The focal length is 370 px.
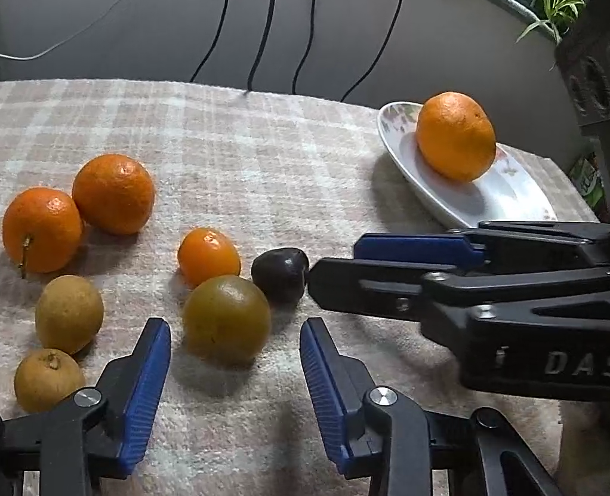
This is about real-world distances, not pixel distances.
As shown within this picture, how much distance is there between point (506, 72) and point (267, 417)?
0.626 meters

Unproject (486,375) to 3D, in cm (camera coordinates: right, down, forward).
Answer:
(4.3, 2.9, 7.4)

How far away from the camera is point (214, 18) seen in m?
0.349

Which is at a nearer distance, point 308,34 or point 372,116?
point 372,116

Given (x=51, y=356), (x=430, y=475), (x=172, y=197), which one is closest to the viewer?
(x=430, y=475)

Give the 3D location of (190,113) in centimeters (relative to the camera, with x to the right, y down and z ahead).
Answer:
(-7.9, -9.6, 23.9)

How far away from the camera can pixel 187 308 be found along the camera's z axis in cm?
12.4

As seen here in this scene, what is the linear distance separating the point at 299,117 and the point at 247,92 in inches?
2.06

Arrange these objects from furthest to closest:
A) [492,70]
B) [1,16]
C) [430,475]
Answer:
[492,70]
[1,16]
[430,475]

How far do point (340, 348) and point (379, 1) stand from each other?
0.421 metres

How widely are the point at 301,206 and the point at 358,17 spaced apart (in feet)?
1.068

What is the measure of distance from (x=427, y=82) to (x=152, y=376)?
0.537m

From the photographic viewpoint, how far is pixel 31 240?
113 millimetres

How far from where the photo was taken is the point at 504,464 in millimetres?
63

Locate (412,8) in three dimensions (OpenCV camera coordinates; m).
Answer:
(0.156, -0.305, 0.394)

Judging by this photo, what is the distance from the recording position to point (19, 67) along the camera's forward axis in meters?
0.304

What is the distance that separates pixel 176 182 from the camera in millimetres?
190

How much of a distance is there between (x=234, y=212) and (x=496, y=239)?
13.1 cm

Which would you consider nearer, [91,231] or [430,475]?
[430,475]

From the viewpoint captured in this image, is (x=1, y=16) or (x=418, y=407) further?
(x=1, y=16)

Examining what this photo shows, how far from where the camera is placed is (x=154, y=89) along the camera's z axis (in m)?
0.247

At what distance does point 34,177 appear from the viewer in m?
0.158

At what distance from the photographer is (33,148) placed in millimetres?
170
